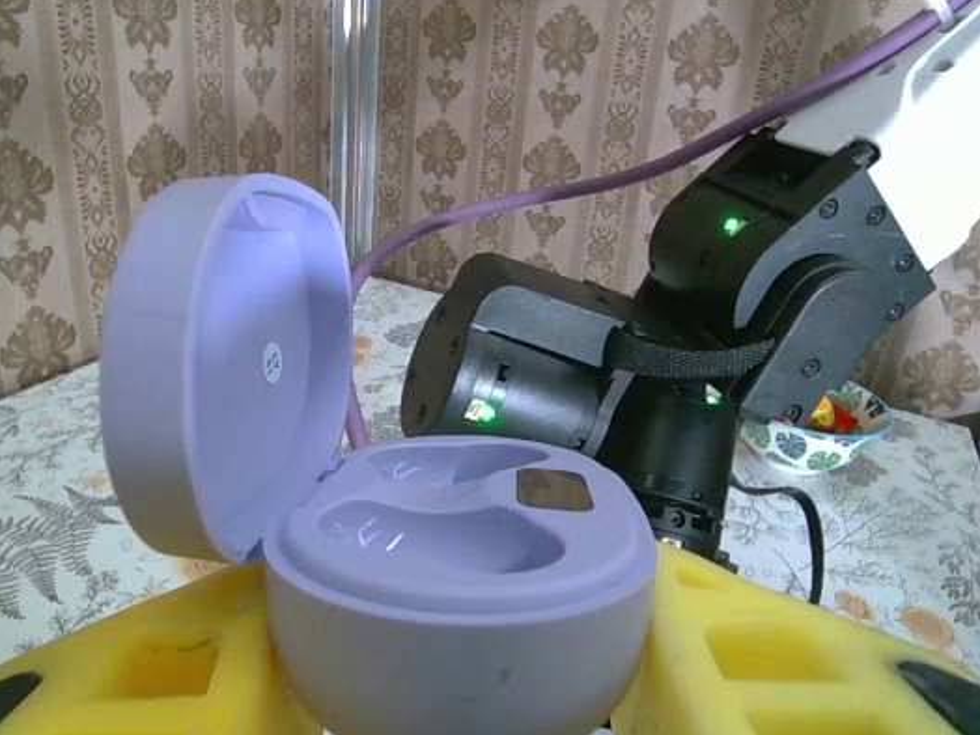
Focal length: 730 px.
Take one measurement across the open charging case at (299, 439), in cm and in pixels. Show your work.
Real span ≈ 5.8 cm
Endpoints: (118, 267), (600, 725)
Apparent span = sqrt((600 - 118)^2 + (725 - 267)^2) = 665 px
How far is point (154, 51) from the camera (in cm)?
64.3
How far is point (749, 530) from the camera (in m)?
0.486
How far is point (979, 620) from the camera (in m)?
0.423
